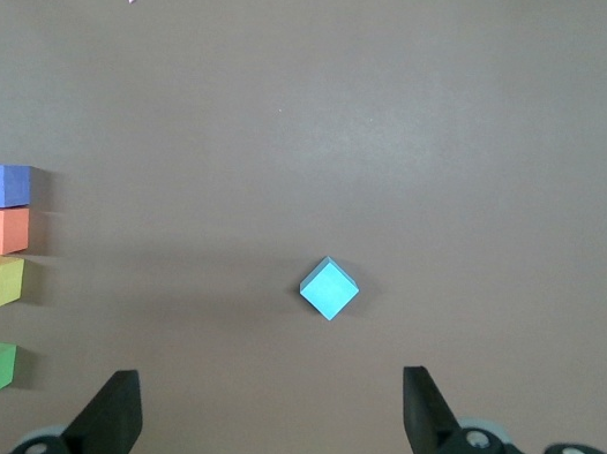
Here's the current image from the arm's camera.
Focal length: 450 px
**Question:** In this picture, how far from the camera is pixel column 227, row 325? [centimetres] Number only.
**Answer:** 69.5

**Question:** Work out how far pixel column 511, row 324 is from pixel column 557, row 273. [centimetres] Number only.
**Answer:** 10.5

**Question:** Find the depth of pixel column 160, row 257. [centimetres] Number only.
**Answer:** 68.3

